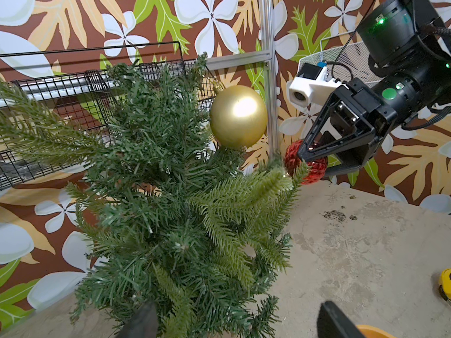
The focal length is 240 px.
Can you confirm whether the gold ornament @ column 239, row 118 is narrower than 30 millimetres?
no
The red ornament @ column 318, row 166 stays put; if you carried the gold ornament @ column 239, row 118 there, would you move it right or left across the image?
right
